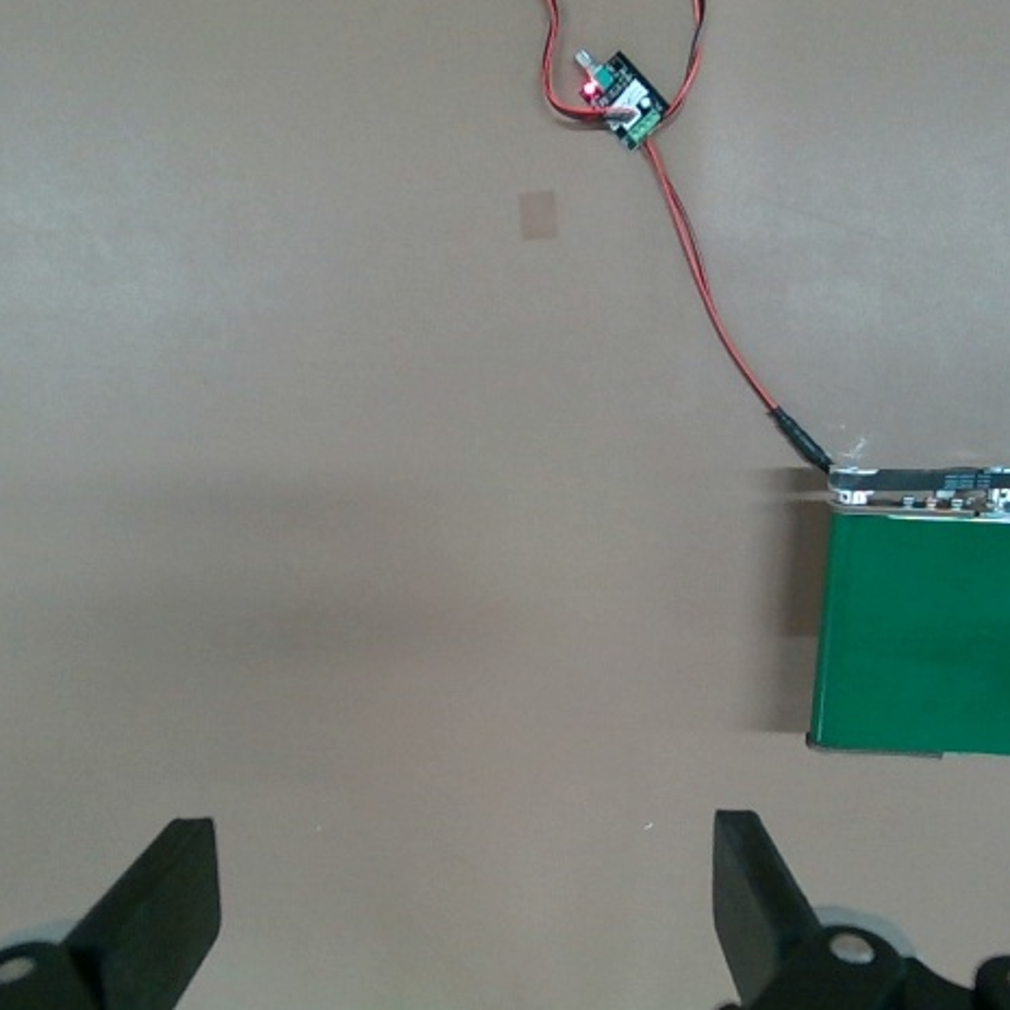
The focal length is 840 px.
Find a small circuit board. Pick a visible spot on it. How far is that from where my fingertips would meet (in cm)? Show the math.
Where the fingertips would meet: pixel (471, 833), depth ≈ 16.4 cm
Small circuit board: pixel (615, 87), depth ≈ 51.8 cm
Ahead = object depth - fingertip depth = 51.8 - 16.4 = 35.4 cm
Right of the fingertips ≈ 6.7 cm
Down from the fingertips ≈ -32.7 cm
Straight-line distance = sqrt(ahead^2 + right^2 + down^2) = sqrt(35.4^2 + 6.7^2 + (-32.7)^2) = 48.7 cm
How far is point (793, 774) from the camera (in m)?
0.604
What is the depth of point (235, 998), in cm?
67.2
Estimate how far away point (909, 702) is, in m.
0.516
